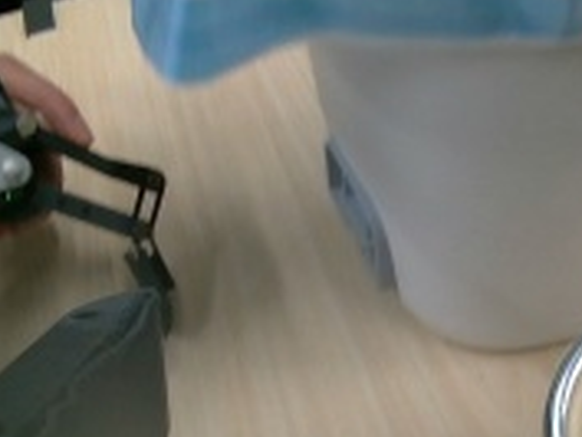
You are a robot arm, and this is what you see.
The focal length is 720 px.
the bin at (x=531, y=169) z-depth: 8.3 inches
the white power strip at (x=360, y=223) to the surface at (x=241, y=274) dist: not found
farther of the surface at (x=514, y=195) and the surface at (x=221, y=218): the surface at (x=221, y=218)
